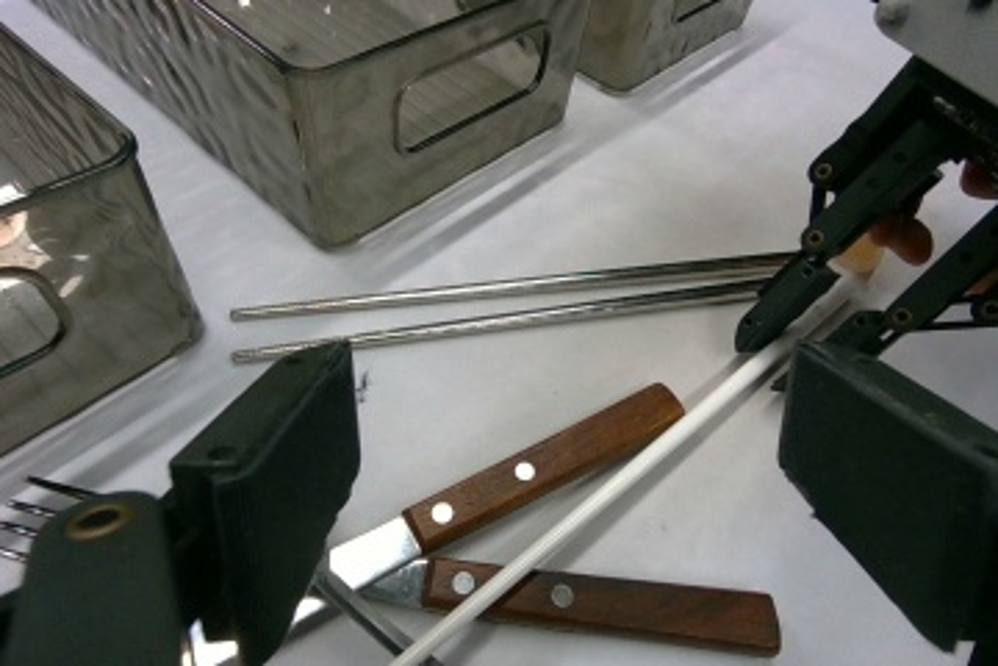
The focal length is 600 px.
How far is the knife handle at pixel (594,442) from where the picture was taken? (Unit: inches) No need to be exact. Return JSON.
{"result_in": 7}

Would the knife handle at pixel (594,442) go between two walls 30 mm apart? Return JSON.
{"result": true}

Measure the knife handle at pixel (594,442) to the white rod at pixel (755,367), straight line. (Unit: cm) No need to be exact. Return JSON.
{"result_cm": 7}

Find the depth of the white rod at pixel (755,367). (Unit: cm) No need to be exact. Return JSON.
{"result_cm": 22}

